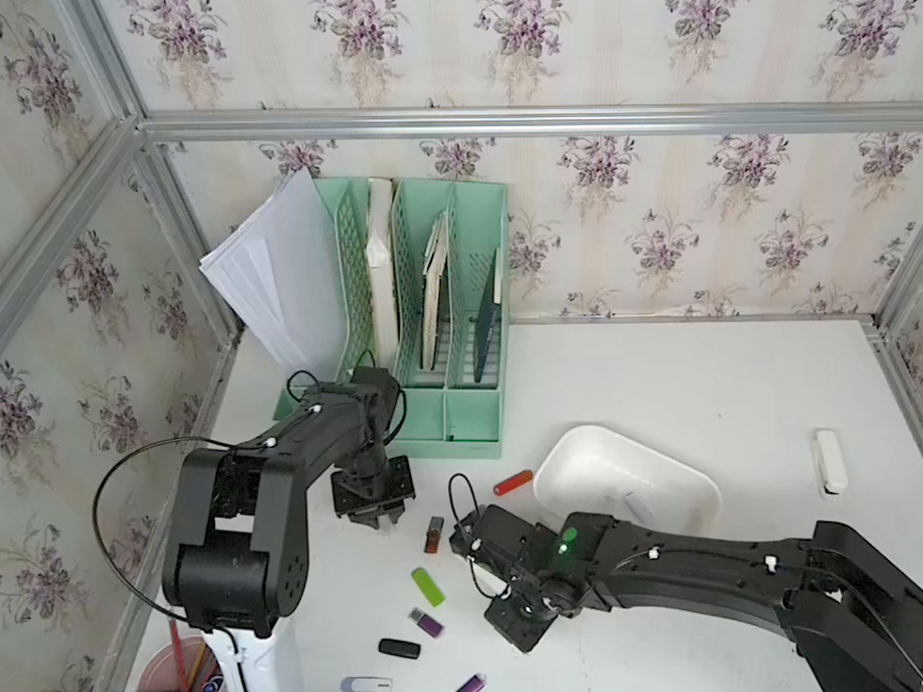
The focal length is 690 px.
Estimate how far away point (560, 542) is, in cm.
63.4
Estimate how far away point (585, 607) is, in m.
0.620
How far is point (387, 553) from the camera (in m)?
0.951
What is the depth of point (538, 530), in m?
0.678
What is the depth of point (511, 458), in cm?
105.7
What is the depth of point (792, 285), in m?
1.242
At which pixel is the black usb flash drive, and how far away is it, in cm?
(410, 650), 86.2 cm
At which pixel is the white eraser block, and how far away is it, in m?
(831, 458), 1.010 m
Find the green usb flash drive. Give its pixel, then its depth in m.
(430, 589), 0.912 m
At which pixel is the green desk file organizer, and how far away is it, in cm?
(420, 298), 102.8 cm
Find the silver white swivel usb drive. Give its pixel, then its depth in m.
(367, 686), 0.826 m
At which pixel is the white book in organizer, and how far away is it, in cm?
(381, 304), 100.9 cm
